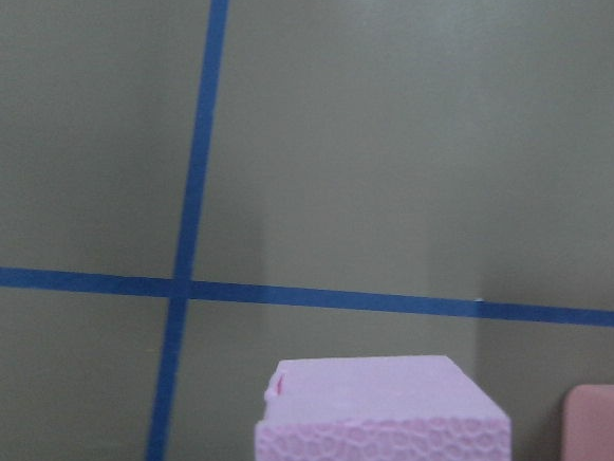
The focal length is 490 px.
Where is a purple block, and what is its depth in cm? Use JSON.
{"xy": [386, 411], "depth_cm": 12.4}
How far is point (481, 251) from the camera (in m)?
0.315
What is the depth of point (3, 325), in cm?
25.6
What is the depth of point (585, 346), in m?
0.324
